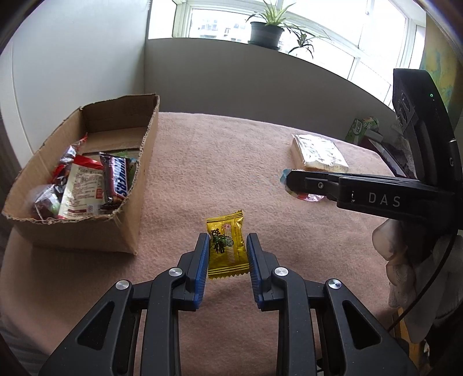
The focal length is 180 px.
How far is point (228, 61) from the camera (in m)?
0.58
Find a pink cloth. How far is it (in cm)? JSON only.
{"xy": [213, 166], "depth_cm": 23.8}
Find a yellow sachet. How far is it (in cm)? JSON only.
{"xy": [227, 251], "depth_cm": 11.1}
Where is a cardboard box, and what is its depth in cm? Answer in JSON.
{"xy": [123, 123], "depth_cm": 26.3}
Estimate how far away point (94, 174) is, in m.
0.15
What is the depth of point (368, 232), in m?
0.20
